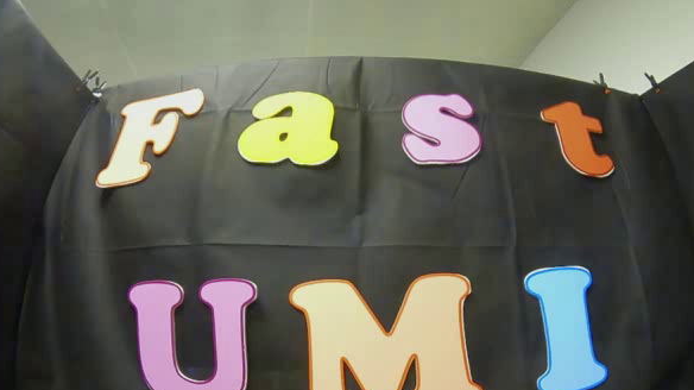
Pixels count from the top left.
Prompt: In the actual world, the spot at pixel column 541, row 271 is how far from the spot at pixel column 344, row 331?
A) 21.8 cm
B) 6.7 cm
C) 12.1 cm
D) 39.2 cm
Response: D) 39.2 cm

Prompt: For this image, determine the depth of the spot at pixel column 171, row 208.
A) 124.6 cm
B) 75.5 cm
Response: B) 75.5 cm

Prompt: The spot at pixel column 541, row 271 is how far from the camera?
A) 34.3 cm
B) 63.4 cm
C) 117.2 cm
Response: B) 63.4 cm

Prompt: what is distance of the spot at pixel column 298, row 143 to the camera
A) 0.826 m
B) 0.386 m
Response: A) 0.826 m

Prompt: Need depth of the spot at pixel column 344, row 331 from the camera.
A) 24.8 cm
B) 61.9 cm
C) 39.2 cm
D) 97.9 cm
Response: B) 61.9 cm

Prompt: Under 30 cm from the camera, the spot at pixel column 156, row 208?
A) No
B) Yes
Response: A) No

